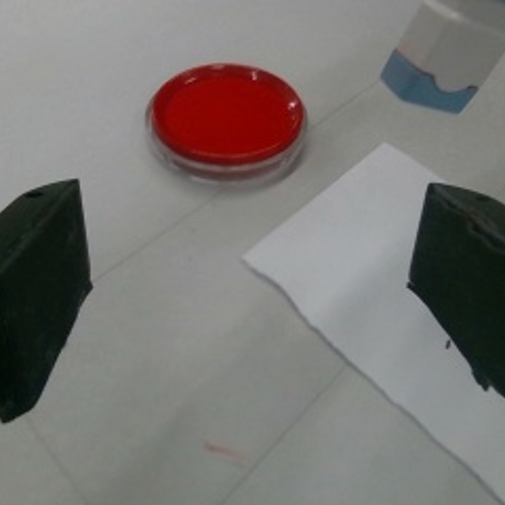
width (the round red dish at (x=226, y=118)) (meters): 0.076
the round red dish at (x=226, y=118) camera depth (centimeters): 22.5
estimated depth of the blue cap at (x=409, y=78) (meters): 0.128
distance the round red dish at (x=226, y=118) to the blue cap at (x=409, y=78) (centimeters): 11.1
